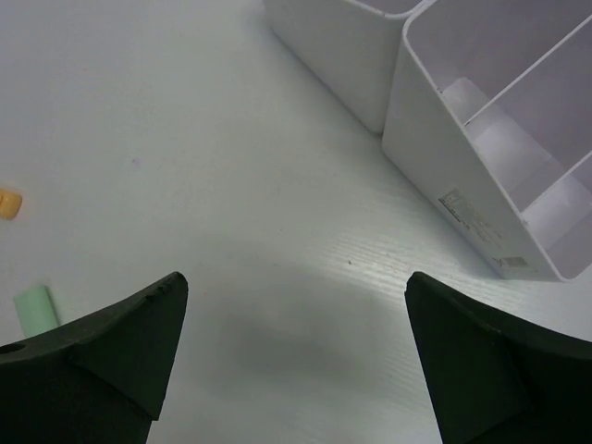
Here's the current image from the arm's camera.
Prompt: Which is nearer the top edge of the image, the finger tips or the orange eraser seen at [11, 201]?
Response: The orange eraser seen at [11, 201].

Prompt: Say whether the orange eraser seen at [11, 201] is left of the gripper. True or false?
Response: True.

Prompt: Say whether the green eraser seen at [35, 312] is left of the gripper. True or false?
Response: True.

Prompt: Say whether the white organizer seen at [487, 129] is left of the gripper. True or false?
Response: False.

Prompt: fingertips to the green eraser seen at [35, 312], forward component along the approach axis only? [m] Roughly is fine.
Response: 0.06 metres.

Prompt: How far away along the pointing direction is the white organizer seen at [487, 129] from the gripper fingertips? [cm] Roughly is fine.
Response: 15 centimetres.

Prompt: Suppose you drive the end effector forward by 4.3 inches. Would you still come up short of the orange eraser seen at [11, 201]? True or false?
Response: True.

